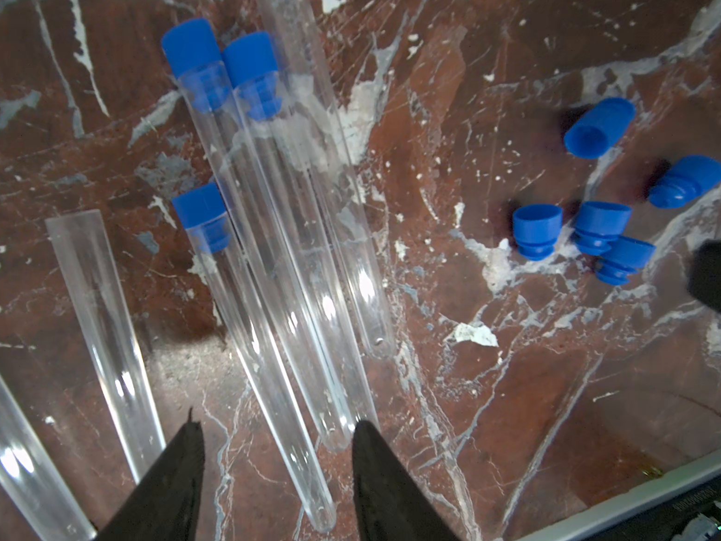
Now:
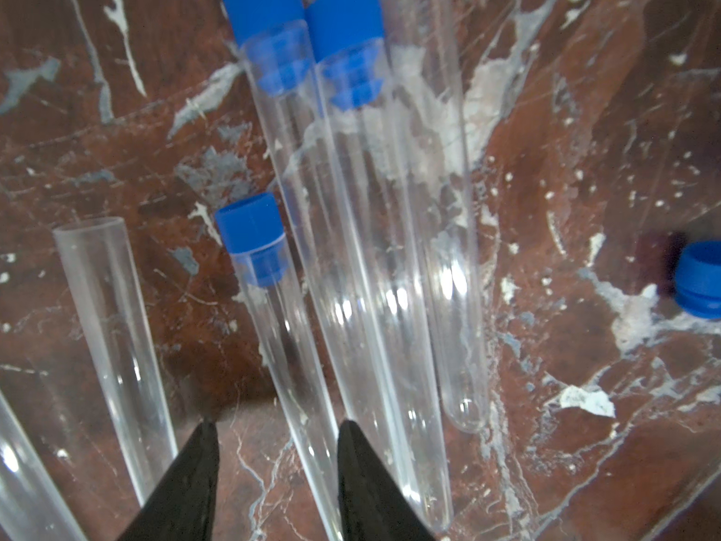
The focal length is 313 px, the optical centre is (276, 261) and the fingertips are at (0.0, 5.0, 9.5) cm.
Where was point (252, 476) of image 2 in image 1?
[218, 424]
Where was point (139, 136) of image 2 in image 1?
[105, 147]
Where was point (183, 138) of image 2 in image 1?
[140, 146]
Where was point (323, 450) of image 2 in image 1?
[275, 395]
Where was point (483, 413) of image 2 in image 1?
[397, 351]
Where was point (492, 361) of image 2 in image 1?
[398, 308]
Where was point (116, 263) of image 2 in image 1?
[96, 246]
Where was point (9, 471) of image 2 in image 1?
[3, 441]
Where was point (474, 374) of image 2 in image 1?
[383, 318]
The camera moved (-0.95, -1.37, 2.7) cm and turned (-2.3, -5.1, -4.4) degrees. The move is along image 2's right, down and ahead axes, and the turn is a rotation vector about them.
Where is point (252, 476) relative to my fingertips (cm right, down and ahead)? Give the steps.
Same point in image 1: (218, 424)
Lens distortion: small
Corrected for the turn = (218, 424) rotated by (2.3, 5.1, 4.4) degrees = (236, 403)
Shift in y = 403 - 476 = -73 px
Pixels from centre = 403 - 261 = 142 px
Depth = (focal length × move down - pixels from centre × move ahead) / shift = (313 × (-1.37) - 142 × 2.7) / (-73) = (-428.81 - 383.4) / (-73) = -812.21 / (-73) = 11.1 cm
Right of the camera ≈ -0.8 cm
Down from the camera ≈ 7.1 cm
Offset = (right, down, depth) - fingertips = (-0.8, 7.1, 11.1) - (0.0, 5.0, 9.5) = (-0.8, 2.1, 1.6) cm
Between the fingers? no
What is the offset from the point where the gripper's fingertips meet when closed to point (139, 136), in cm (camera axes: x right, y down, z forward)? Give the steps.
Same point in image 1: (105, 147)
Lens distortion: small, but non-square pixels can throw off triangulation
Estimated depth ≈ 7.8 cm
Right of the camera ≈ -3.4 cm
Down from the camera ≈ -2.9 cm
Offset = (right, down, depth) - fingertips = (-3.4, -2.9, 7.8) - (0.0, 5.0, 9.5) = (-3.4, -7.9, -1.7) cm
Between the fingers? no
